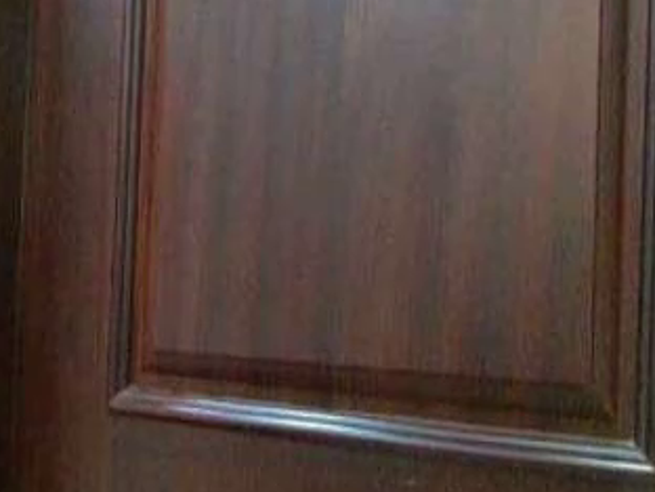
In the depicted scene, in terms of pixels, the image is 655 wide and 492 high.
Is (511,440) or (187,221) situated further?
(187,221)

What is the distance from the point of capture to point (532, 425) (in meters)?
0.523

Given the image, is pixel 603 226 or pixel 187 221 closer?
pixel 603 226

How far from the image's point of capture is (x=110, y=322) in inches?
24.73

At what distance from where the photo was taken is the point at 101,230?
64.1 cm

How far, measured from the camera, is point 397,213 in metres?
0.565

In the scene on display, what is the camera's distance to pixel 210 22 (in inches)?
24.80

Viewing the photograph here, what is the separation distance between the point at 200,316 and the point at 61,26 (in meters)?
0.277

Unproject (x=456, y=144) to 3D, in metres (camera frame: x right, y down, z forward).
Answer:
(0.096, -0.058, 0.558)

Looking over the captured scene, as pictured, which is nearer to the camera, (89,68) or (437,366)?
(437,366)

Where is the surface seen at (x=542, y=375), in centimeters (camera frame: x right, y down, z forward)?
(15.2, 7.1, 52.4)

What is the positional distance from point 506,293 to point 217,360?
24.0cm

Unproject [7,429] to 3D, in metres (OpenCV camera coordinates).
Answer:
(-0.321, 0.138, 0.637)

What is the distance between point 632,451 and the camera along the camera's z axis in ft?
1.648

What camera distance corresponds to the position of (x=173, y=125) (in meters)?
0.630

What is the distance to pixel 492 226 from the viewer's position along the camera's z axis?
1.786 ft

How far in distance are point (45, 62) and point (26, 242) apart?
0.465 feet

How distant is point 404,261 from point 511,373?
100 mm

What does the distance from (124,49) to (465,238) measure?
0.346 meters

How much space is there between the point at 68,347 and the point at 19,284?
3.02 inches

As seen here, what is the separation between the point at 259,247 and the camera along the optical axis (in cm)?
59.6
